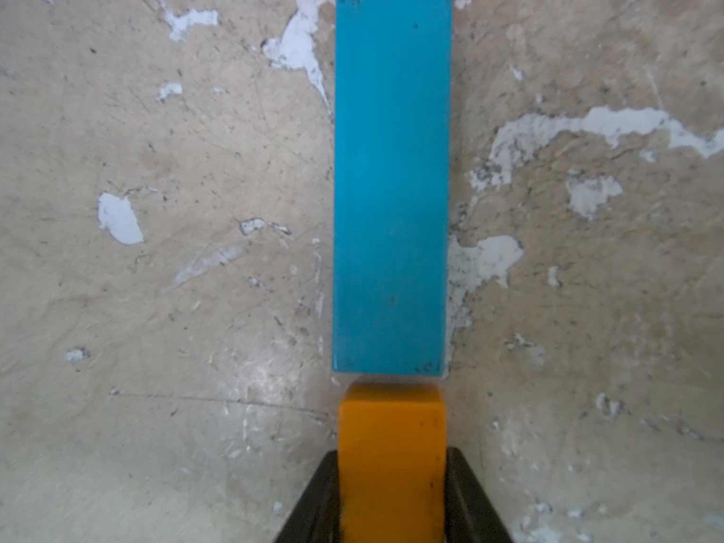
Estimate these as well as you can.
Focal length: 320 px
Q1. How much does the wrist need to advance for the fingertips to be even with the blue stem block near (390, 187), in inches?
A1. about 0.8 in

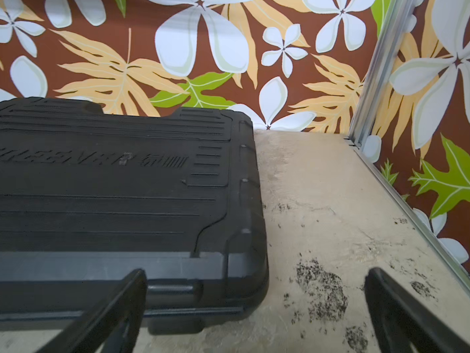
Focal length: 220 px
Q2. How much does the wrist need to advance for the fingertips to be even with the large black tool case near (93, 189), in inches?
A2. about 3.9 in

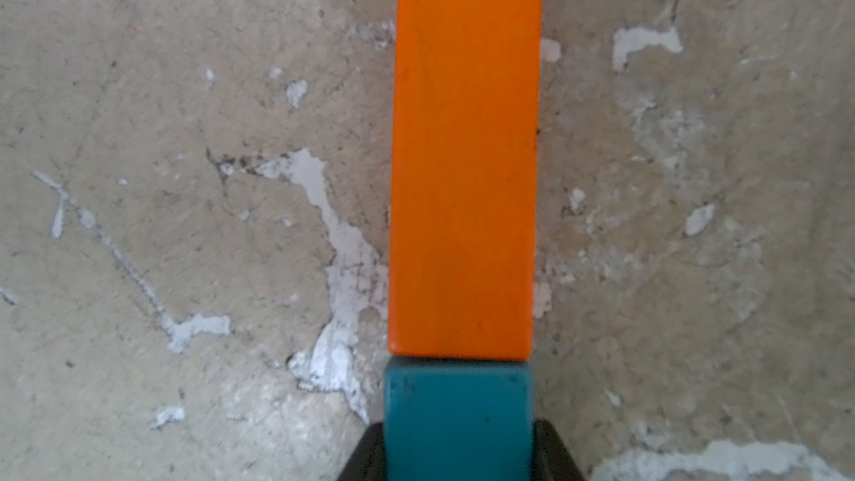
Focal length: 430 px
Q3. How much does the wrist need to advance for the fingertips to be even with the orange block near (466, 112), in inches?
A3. about 0.8 in

